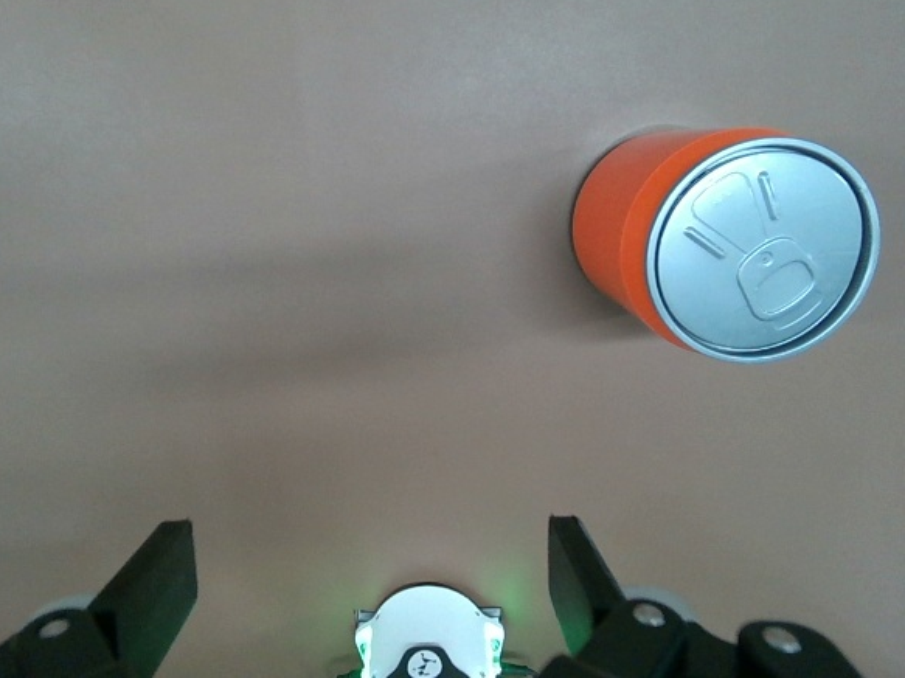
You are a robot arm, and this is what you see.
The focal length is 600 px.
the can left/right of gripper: right
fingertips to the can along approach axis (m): 0.264
